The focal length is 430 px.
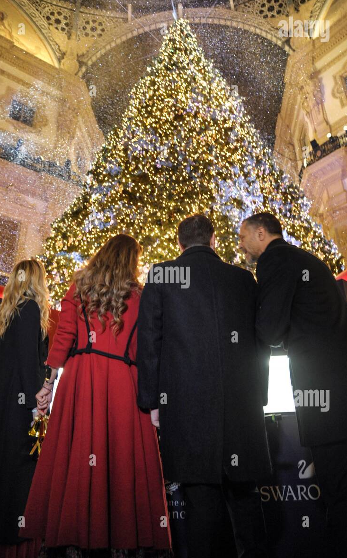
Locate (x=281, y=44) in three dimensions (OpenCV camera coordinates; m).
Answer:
(2.37, -5.14, 9.66)

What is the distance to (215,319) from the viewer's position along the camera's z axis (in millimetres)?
1899

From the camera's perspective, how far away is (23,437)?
247 centimetres

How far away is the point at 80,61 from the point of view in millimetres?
10043

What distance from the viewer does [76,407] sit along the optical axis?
1.95 metres

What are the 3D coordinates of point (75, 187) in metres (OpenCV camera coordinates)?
(-2.23, -2.08, 9.78)

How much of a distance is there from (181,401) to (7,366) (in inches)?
53.4

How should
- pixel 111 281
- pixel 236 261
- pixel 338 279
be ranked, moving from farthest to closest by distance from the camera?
1. pixel 236 261
2. pixel 338 279
3. pixel 111 281

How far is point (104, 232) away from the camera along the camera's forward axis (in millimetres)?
6407

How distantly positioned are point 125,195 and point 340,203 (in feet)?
14.1

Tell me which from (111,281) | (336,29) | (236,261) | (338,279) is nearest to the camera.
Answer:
(111,281)

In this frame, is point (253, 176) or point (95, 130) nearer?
point (253, 176)

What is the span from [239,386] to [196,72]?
249 inches

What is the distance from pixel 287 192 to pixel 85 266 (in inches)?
218

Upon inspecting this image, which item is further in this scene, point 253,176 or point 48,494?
point 253,176

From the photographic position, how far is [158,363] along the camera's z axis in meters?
1.88

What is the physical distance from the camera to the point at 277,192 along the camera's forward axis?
277 inches

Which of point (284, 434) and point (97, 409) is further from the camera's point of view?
point (284, 434)

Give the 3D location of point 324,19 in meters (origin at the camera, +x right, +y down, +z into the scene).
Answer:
(3.11, -5.32, 9.07)

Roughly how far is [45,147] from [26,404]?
334 inches

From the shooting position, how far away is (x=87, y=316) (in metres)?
2.12

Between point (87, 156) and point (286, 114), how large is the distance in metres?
4.46

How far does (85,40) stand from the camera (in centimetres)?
1004
